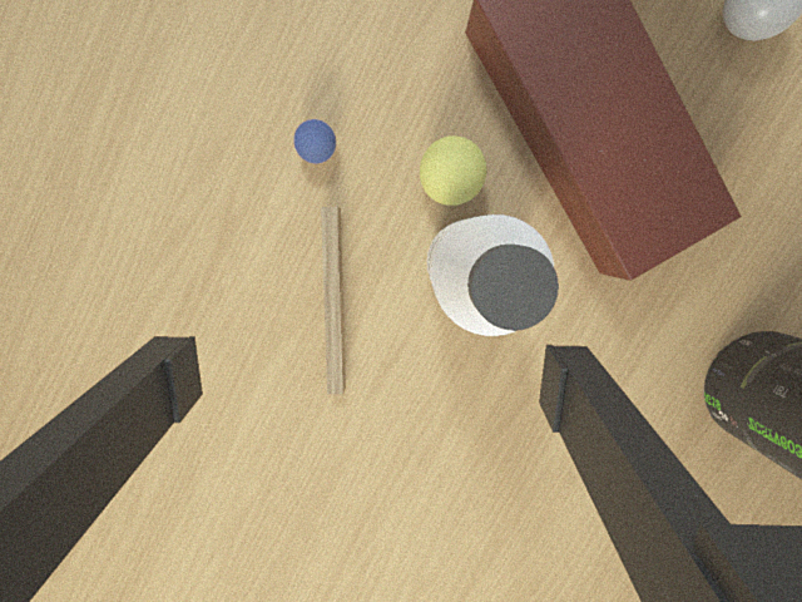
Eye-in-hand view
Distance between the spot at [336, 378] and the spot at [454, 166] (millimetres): 151
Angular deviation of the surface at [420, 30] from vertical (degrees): 90
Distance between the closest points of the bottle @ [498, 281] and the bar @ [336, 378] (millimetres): 55
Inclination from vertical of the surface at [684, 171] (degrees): 90
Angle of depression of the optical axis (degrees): 82
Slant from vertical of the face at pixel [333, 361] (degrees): 90
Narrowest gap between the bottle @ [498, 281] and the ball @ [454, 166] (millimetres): 10
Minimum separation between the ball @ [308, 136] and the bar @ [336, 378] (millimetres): 27
